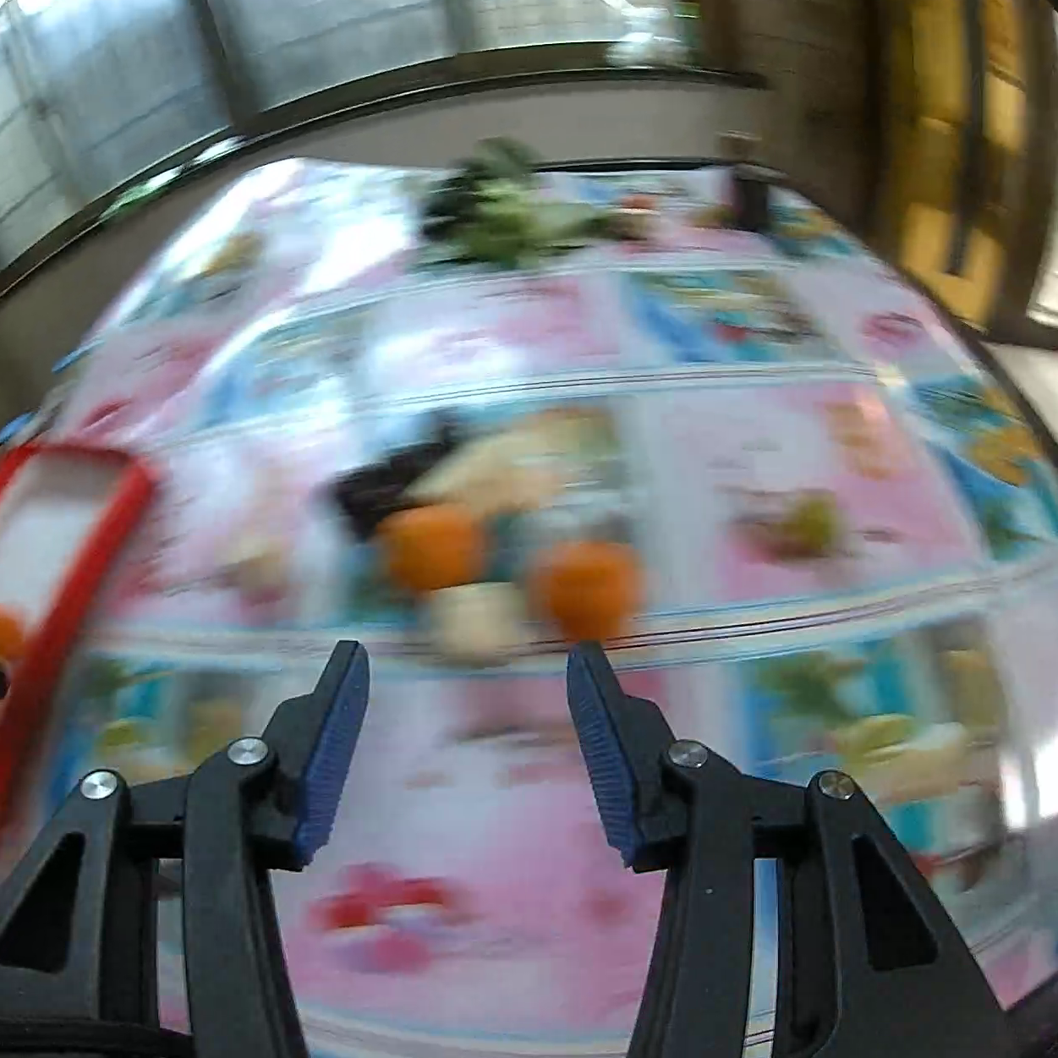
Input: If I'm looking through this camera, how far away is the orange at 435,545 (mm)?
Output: Around 180 mm.
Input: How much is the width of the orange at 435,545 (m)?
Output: The orange at 435,545: about 0.036 m.
